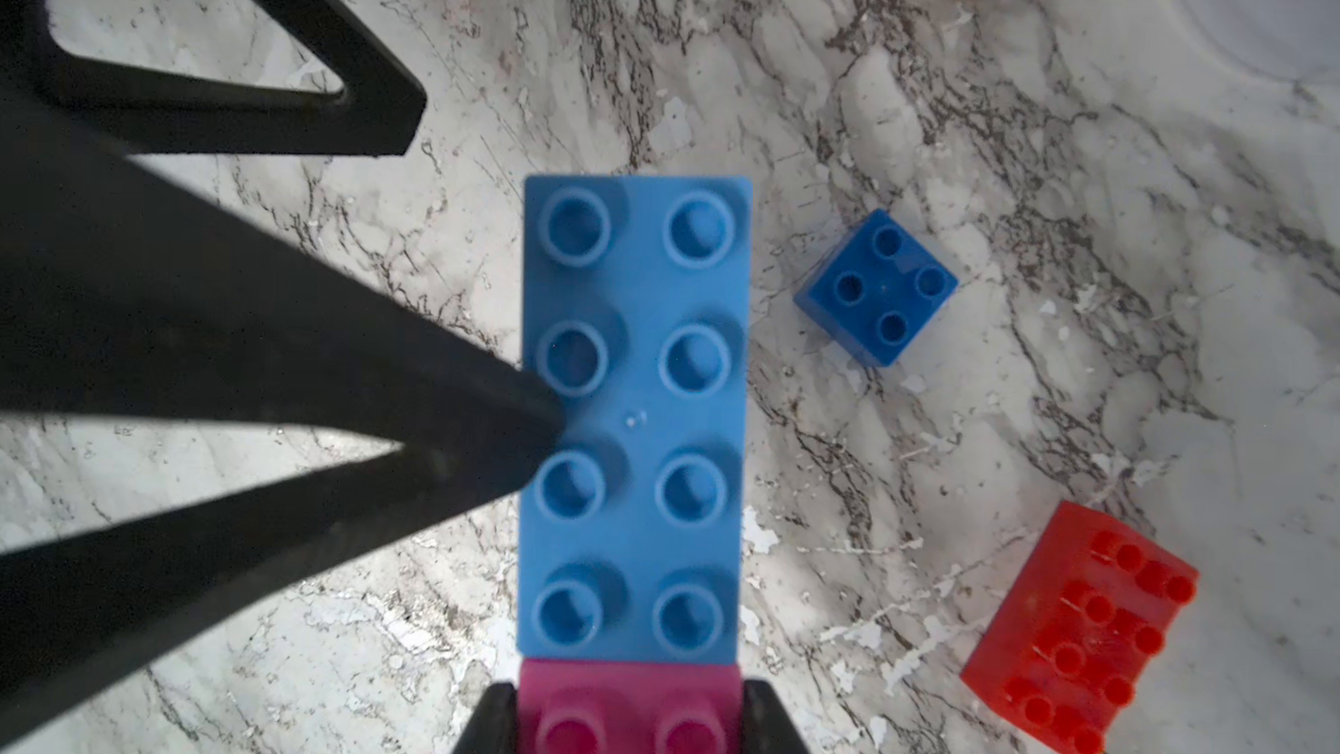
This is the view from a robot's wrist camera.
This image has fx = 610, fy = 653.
Operator: how big is the red lego brick at <1094, 600> lengthwise
Answer in cm. Answer in a sentence.
Robot: The span of the red lego brick at <1094, 600> along its longest direction is 6.1 cm.
